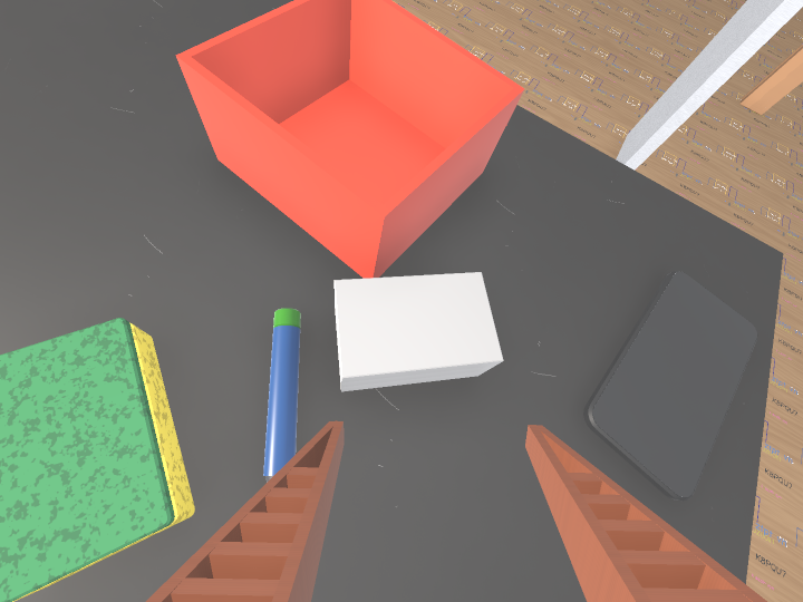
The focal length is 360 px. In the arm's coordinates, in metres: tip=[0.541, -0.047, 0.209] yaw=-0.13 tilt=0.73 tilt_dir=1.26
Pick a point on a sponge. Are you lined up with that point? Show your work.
Sponge: pixel (84, 454)
Where the gripper would land if lowered straight down: (388, 445)
Error right in the image: about -0.136 m
Error up in the image: about -0.008 m
Image right, in the arm's axes = (cos(yaw), sin(yaw)) = (cos(-0.13), sin(-0.13)) = (0.992, -0.130)
Image up, in the arm's axes = (-sin(yaw), cos(yaw)) = (0.130, 0.992)
Move = error right * image right + error up * image up = -0.136 * (0.992, -0.130) + (-0.008) * (0.130, 0.992) = (-0.136, 0.010) m
New position = tip + move = (0.541, -0.047) + (-0.136, 0.010) = (0.405, -0.037) m
Distance to move = sqrt((-0.136)^2 + 0.010^2) = 0.136 m
Lined up (within 0.02 m)? 0.136 >= 0.02, so no
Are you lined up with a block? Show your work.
Block: pixel (414, 329)
Where the gripper would land if lowered straight down: (388, 445)
Error right in the image: about 0.008 m
Error up in the image: about 0.056 m
Image right, in the arm's axes = (cos(yaw), sin(yaw)) = (cos(-0.13), sin(-0.13)) = (0.992, -0.130)
Image up, in the arm's axes = (-sin(yaw), cos(yaw)) = (0.130, 0.992)
Move = error right * image right + error up * image up = 0.008 * (0.992, -0.130) + 0.056 * (0.130, 0.992) = (0.015, 0.055) m
New position = tip + move = (0.541, -0.047) + (0.015, 0.055) = (0.556, 0.008) m
Distance to move = sqrt(0.015^2 + 0.055^2) = 0.057 m
Lined up (within 0.02 m)? 0.057 >= 0.02, so no
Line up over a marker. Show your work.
Marker: pixel (282, 391)
Where the gripper would land if lowered straight down: (388, 445)
Error right in the image: about -0.060 m
Error up in the image: about 0.024 m
Image right, in the arm's axes = (cos(yaw), sin(yaw)) = (cos(-0.13), sin(-0.13)) = (0.992, -0.130)
Image up, in the arm's axes = (-sin(yaw), cos(yaw)) = (0.130, 0.992)
Move = error right * image right + error up * image up = -0.060 * (0.992, -0.130) + 0.024 * (0.130, 0.992) = (-0.056, 0.032) m
New position = tip + move = (0.541, -0.047) + (-0.056, 0.032) = (0.485, -0.015) m
Distance to move = sqrt((-0.056)^2 + 0.032^2) = 0.064 m
Lined up already (within 0.02 m)? 0.064 >= 0.02, so no
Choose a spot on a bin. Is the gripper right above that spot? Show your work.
Bin: pixel (354, 116)
Where the gripper would land if lowered straight down: (388, 445)
Error right in the image: about -0.036 m
Error up in the image: about 0.252 m
Image right, in the arm's axes = (cos(yaw), sin(yaw)) = (cos(-0.13), sin(-0.13)) = (0.992, -0.130)
Image up, in the arm's axes = (-sin(yaw), cos(yaw)) = (0.130, 0.992)
Move = error right * image right + error up * image up = -0.036 * (0.992, -0.130) + 0.252 * (0.130, 0.992) = (-0.003, 0.255) m
New position = tip + move = (0.541, -0.047) + (-0.003, 0.255) = (0.538, 0.208) m
Distance to move = sqrt((-0.003)^2 + 0.255^2) = 0.255 m
Lined up (within 0.02 m)? 0.255 >= 0.02, so no
